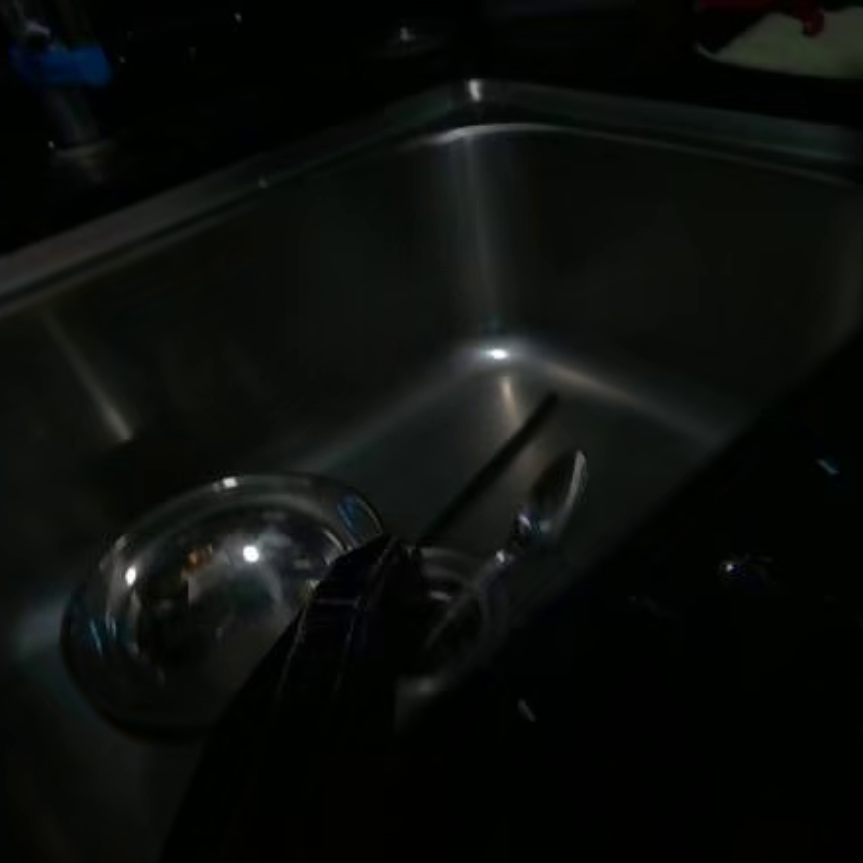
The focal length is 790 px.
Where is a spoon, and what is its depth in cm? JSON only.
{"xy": [540, 501], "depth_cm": 47.5}
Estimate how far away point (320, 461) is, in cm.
56.1
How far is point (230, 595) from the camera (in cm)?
44.2
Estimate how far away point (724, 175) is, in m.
0.459
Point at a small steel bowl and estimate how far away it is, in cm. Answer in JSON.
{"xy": [214, 601], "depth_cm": 43.8}
